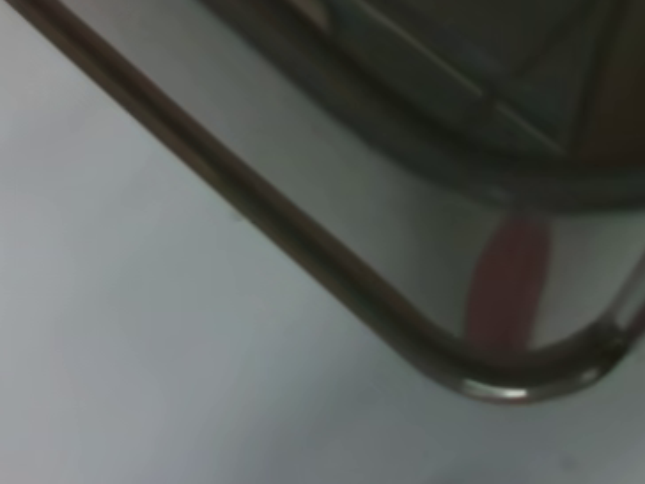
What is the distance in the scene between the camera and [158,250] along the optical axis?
1.175ft

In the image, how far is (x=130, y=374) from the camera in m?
0.35

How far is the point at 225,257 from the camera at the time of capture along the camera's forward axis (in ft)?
1.16

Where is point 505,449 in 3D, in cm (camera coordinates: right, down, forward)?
(5.3, 6.0, 33.2)

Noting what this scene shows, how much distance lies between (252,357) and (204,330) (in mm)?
18

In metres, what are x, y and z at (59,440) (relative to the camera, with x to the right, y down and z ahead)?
(-0.083, 0.063, 0.346)

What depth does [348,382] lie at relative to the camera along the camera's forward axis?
0.34m

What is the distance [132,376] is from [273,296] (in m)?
0.05

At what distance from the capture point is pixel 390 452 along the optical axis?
33.5cm

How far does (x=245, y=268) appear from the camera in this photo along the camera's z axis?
35.3 cm

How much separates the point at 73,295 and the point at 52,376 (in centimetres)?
2.7

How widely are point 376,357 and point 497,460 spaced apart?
0.04 m

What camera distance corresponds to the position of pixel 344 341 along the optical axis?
0.34 meters

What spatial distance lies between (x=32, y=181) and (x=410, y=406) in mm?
147

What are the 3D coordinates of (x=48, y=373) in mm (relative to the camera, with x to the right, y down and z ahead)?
(-88, 42, 351)

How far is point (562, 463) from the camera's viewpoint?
0.33 metres

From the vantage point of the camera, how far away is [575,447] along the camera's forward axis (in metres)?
0.33

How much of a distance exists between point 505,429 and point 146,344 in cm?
11.3
